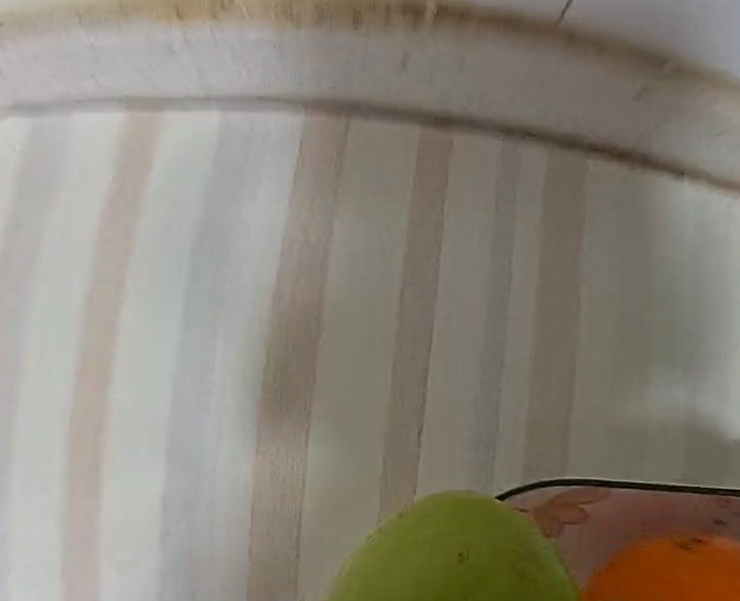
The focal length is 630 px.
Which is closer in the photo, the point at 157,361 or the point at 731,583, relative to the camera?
the point at 731,583

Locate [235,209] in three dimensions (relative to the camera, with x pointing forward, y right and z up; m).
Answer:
(0.194, -0.042, 0.030)

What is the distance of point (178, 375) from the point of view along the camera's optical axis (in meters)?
0.181

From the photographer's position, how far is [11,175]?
19.5 centimetres

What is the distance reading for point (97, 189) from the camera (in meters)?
0.194

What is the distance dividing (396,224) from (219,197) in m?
0.057

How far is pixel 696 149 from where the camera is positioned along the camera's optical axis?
0.632 feet

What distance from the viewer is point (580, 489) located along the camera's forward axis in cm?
15.4

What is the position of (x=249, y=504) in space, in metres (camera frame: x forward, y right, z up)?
(0.173, -0.036, -0.058)

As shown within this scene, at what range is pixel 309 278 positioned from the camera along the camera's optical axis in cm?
19.0

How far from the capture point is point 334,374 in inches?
7.21

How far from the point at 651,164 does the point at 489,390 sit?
105 millimetres

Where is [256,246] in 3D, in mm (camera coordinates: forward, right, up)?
(191, -35, 17)

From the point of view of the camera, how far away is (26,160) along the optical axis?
0.196 metres

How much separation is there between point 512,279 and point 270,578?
0.118 meters

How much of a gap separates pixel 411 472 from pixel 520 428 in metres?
0.036

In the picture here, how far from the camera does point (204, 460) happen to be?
0.175m

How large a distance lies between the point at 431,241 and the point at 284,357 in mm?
57

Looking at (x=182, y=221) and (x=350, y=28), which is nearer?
(x=350, y=28)

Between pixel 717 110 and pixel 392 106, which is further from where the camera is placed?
pixel 392 106

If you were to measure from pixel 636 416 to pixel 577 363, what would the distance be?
0.026m
